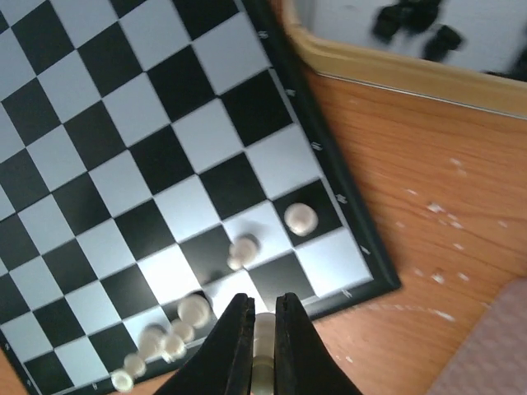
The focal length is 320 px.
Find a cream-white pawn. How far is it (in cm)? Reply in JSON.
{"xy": [300, 218], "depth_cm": 17.4}
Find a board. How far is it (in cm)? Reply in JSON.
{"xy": [163, 127], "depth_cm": 18.4}
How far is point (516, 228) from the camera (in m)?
0.178
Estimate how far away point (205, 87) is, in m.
0.176
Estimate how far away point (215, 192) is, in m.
0.186
